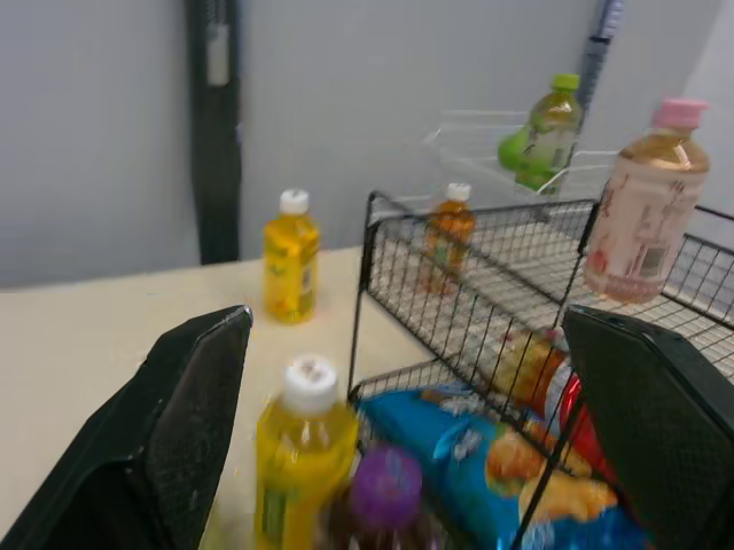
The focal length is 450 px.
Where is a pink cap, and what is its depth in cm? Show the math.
Pixel: (681, 114)
Endpoints: (679, 126), (680, 98)
Size in pixels = sqrt((680 - 679)^2 + (126 - 98)^2) = 28 px
Real size: about 1.7 cm
Depth = focal length * real size / size in pixels = 450 * 1.7 / 28 = 27.3 cm
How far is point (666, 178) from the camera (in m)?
0.293
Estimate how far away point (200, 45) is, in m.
0.601
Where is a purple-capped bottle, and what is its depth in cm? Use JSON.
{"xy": [373, 516], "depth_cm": 19.3}
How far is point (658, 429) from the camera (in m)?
0.069
